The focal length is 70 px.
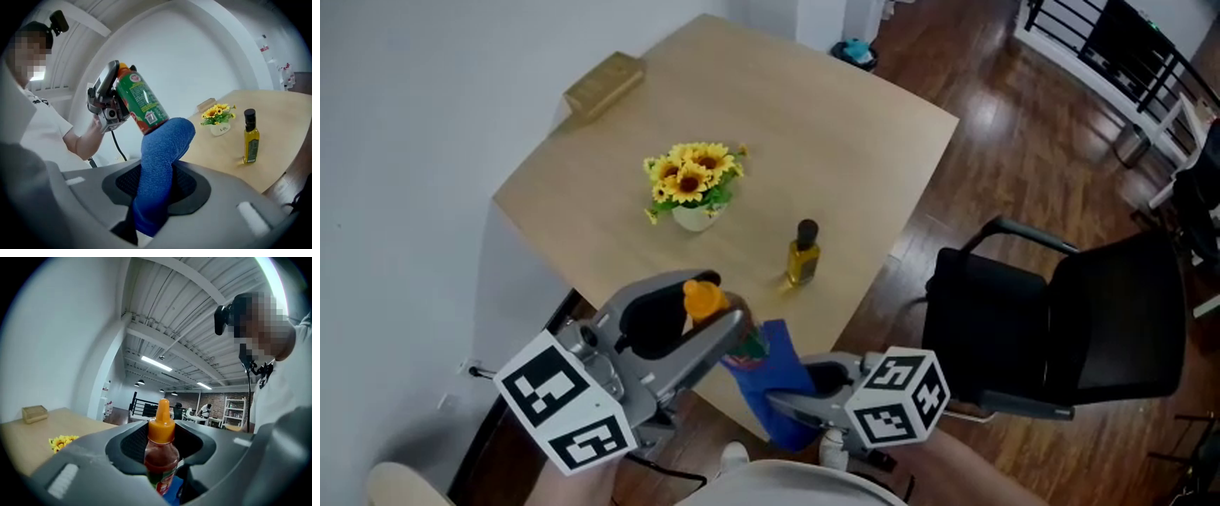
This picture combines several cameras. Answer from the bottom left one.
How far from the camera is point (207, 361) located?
2393 millimetres

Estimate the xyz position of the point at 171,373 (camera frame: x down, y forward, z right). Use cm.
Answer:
(-45.0, 397.1, 80.4)

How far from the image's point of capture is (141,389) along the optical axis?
4.623 meters

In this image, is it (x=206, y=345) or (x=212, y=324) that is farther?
(x=206, y=345)

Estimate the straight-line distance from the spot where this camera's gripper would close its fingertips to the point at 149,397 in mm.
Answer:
4720

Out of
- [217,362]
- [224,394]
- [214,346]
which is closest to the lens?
[214,346]

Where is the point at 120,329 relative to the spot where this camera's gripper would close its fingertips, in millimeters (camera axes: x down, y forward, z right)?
(-1131, 1113, -756)

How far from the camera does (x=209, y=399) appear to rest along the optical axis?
394.9 cm

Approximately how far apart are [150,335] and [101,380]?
5.081 feet

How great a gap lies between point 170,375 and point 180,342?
2346mm

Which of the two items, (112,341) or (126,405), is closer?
(112,341)

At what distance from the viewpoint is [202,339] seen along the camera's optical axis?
160.0 centimetres

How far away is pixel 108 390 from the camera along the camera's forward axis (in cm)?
179.0

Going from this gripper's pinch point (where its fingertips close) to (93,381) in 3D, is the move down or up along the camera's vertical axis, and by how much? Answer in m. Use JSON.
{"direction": "up", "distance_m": 0.059}

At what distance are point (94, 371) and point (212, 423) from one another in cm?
513.6

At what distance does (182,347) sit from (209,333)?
84.0 centimetres

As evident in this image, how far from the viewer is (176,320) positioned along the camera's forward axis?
1.339 m

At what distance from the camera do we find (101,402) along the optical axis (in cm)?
155.5

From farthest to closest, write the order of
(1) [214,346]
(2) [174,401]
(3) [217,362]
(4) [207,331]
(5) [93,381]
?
(2) [174,401] → (3) [217,362] → (1) [214,346] → (4) [207,331] → (5) [93,381]

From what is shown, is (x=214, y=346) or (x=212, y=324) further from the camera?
(x=214, y=346)

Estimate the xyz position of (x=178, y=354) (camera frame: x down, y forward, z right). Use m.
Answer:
(-0.811, 2.066, 0.638)

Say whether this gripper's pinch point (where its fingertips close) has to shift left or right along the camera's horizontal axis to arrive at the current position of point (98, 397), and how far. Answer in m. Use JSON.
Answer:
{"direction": "left", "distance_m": 1.221}

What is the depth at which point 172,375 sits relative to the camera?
3982 millimetres

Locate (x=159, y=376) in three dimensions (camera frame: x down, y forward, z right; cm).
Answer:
(-34.6, 439.9, 11.8)

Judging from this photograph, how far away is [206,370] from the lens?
235.7cm

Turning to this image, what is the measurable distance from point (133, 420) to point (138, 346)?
3.051 metres

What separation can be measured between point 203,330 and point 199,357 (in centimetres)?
106.1
